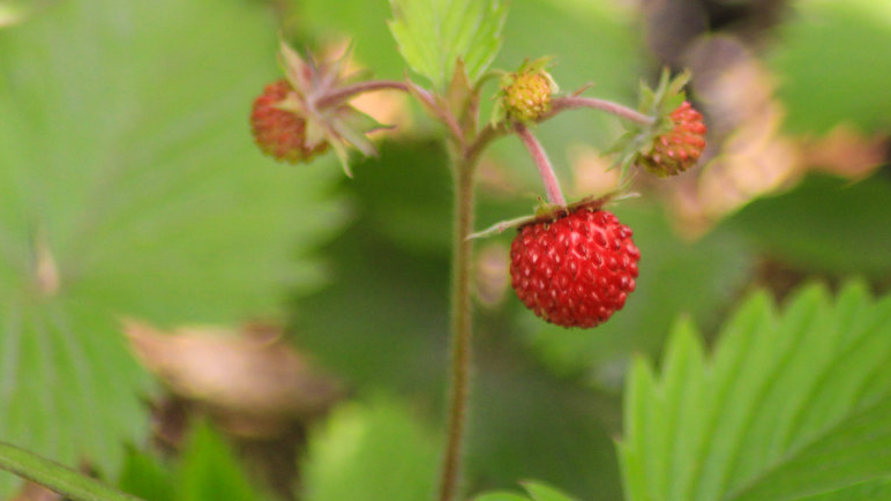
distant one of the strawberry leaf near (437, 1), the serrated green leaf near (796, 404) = serrated green leaf
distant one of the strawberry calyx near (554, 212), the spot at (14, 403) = spot at (14, 403)
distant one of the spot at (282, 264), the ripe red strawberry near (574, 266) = spot at (282, 264)
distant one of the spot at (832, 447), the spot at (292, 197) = spot at (292, 197)
